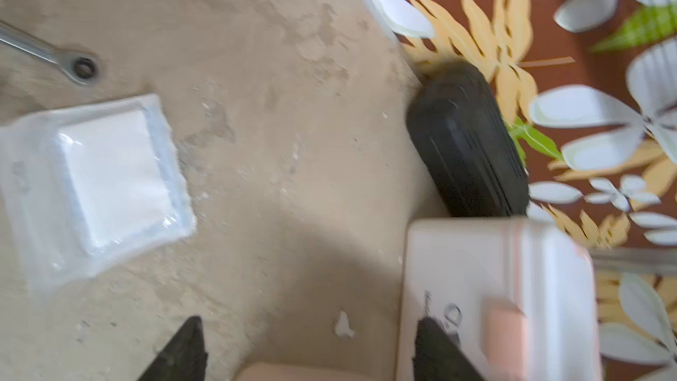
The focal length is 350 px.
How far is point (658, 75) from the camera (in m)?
0.423
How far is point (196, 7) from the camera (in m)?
0.294
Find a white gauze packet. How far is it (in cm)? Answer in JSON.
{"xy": [91, 179], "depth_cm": 22.5}
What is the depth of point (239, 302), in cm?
28.4
